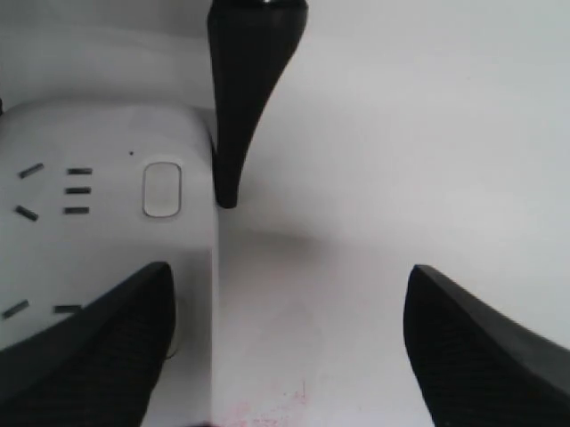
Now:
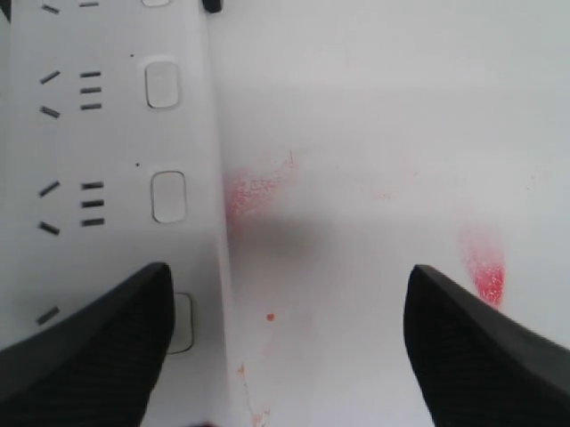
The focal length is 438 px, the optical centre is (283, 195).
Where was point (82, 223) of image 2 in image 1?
out of view
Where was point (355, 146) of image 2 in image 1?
[379, 377]
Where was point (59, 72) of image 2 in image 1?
[28, 303]
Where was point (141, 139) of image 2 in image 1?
hidden
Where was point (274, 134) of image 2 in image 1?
[284, 356]
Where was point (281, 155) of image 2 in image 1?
[291, 384]
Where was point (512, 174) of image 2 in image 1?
out of view
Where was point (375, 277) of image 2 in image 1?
out of view
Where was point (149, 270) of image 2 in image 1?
on the gripper
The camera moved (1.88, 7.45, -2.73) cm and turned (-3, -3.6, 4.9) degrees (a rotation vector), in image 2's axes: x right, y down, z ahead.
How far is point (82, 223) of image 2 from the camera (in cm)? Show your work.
In image 1: out of view, so can't triangulate
Depth by eye ≈ 14.7 cm
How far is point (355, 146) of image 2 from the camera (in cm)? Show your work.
In image 1: (379, 377)
Lens distortion: small
Without the rotation = (379, 377) rotated by (3, 3.6, -4.9) degrees = (420, 344)
Shift in y = 344 − 146 = 198 px
Pixels from centre = 344 − 195 = 149 px
Depth = (focal length × move down − pixels from centre × move ahead) / shift = (438 × 7.45 − 149 × (-2.73)) / 198 = (3263.1 − (-406.77)) / 198 = 3669.87 / 198 = 18.5 cm
